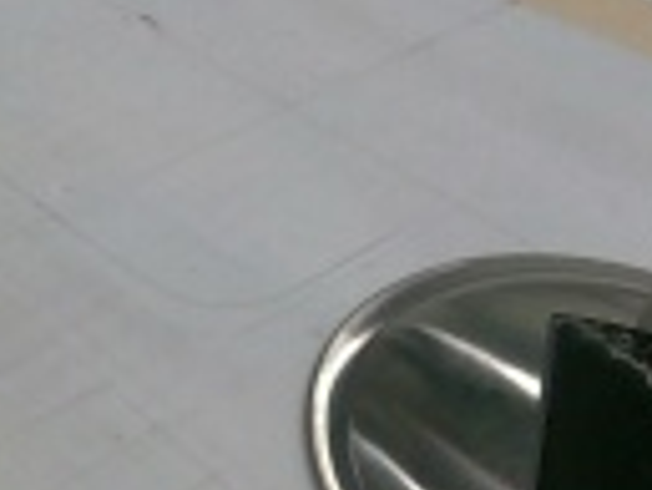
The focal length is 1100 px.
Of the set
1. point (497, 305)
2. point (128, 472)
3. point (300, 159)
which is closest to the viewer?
point (128, 472)

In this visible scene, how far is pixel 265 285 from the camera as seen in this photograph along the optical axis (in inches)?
12.06

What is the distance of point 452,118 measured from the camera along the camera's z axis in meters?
0.388

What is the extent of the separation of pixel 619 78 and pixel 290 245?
16.1cm

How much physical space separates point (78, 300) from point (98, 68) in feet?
0.413

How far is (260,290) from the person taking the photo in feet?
0.999

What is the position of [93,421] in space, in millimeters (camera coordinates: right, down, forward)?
(-55, 42, 257)

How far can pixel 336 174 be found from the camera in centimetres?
35.4

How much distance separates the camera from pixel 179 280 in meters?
0.303

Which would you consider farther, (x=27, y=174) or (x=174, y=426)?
(x=27, y=174)

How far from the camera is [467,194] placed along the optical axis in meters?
0.354

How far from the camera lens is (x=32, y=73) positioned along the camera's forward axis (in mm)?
381

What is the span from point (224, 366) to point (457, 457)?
0.062m

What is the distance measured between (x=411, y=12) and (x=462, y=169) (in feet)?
0.353

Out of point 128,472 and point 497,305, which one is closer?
point 128,472

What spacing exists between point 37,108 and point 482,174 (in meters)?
0.145

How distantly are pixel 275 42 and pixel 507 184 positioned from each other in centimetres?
10.9

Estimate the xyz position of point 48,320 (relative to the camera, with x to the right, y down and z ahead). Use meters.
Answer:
(-0.073, 0.020, 0.282)

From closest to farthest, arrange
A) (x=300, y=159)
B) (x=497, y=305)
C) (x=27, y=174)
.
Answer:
1. (x=497, y=305)
2. (x=27, y=174)
3. (x=300, y=159)

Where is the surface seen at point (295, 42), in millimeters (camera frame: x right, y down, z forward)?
(-13, -74, 419)

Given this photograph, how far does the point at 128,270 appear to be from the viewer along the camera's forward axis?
30.3 cm

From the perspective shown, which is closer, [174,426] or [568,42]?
[174,426]

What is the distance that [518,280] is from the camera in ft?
1.035
